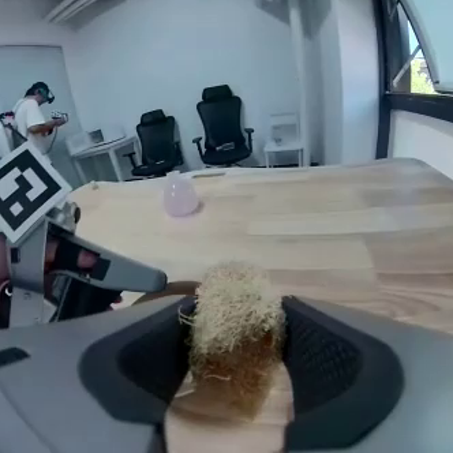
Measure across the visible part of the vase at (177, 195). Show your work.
True size ≈ 7.8 cm
Opposite edges: (162, 202), (193, 188)
Apparent size = √((193 - 162)² + (202 - 188)²) = 34 px
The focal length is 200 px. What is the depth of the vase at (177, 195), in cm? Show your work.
Distance = focal length · true size / apparent size = 200 · 7.8 / 34 = 45.9 cm
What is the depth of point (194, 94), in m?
2.311
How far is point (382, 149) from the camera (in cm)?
126.0
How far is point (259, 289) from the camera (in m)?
0.093
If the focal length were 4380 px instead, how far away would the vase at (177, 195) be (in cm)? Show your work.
Distance = focal length · true size / apparent size = 4380 · 7.8 / 34 = 1004.8 cm
